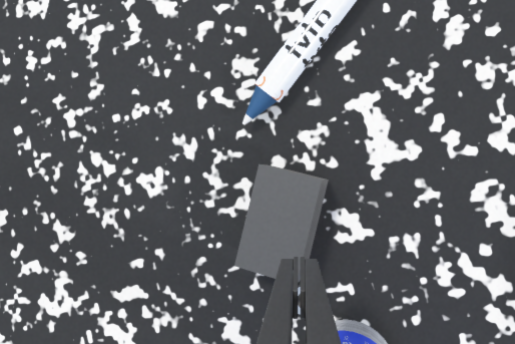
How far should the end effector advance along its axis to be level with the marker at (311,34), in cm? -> About 7.4 cm.
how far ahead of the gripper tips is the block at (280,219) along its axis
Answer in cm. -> About 4.3 cm.
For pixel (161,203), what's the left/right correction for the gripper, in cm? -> Left by 7.8 cm.
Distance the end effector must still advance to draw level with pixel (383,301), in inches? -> About 1.8 in.
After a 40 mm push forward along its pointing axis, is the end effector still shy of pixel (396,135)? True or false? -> True.
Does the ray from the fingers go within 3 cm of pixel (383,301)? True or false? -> False.
